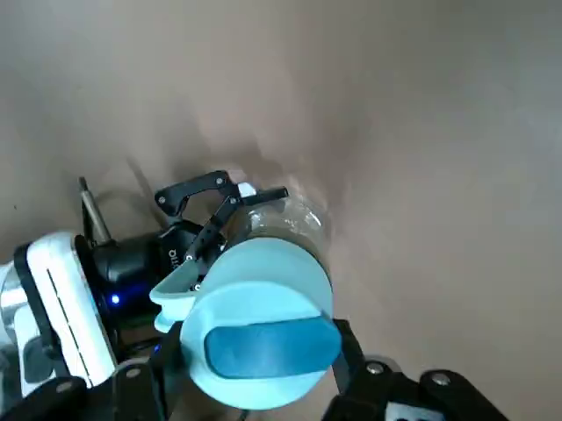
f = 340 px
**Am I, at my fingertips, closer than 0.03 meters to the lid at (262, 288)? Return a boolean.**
False

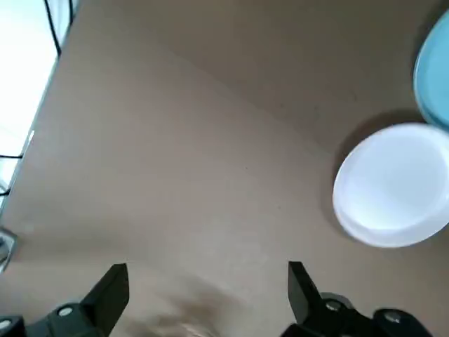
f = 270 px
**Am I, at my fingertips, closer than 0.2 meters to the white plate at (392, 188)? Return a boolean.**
False

